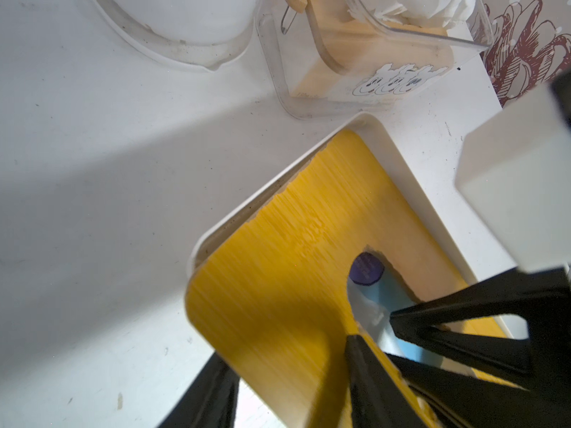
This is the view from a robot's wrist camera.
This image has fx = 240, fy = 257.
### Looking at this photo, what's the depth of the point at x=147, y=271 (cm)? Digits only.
15.9

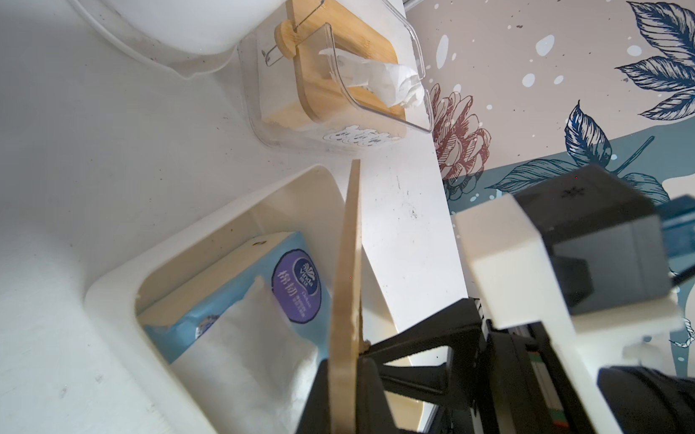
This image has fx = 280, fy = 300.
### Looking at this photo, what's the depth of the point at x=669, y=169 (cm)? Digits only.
49.2

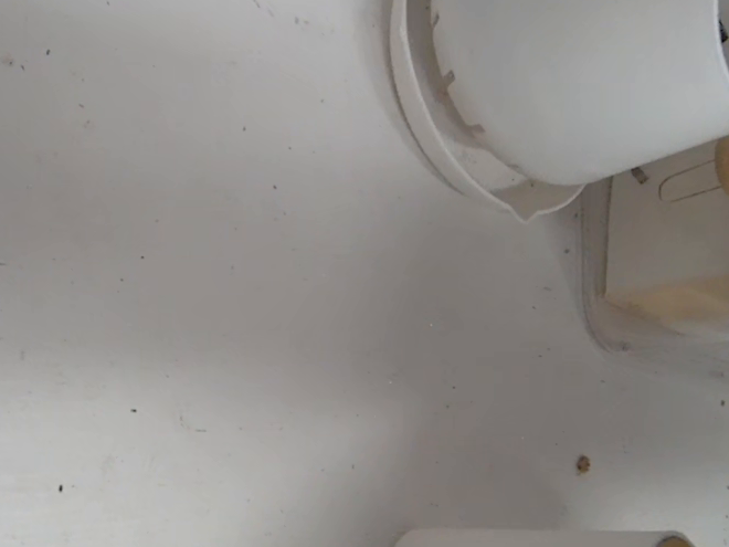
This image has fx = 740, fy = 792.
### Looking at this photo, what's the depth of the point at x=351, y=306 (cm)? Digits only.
28.2

